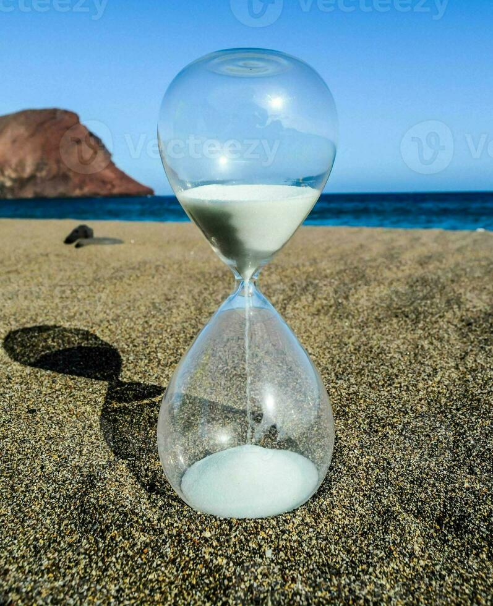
- Before I do anything, I need to know how wide the hourglass top bulb at pixel (247, 148) is. Give it in cm.
- The width of the hourglass top bulb at pixel (247, 148) is 5.5 cm.
- distance from camera to the sand pile in bottom bulb at pixel (249, 482)? Give it in cm.
- Along the camera's viewing axis, the sand pile in bottom bulb at pixel (249, 482) is 29.7 cm out.
- Actual length of the hourglass at pixel (247, 345), please. Give it in cm.
- The estimate for the length of the hourglass at pixel (247, 345) is 16.3 cm.
- Need the closer of the hourglass at pixel (247, 345) and the hourglass top bulb at pixel (247, 148) to the camera.
- Weighing the hourglass at pixel (247, 345) against the hourglass top bulb at pixel (247, 148) for camera distance, the nearer is the hourglass top bulb.
- What is the length of the sand pile in bottom bulb at pixel (249, 482) at its widest or tallest, whichever is longer? Give it in cm.
- The true length of the sand pile in bottom bulb at pixel (249, 482), not its pixel size, is 4.9 cm.
- Kindly provide the distance between the sand pile in bottom bulb at pixel (249, 482) and the hourglass at pixel (247, 345). Give it in cm.
- Going straight from the sand pile in bottom bulb at pixel (249, 482) to the hourglass at pixel (247, 345) covers 4.9 cm.
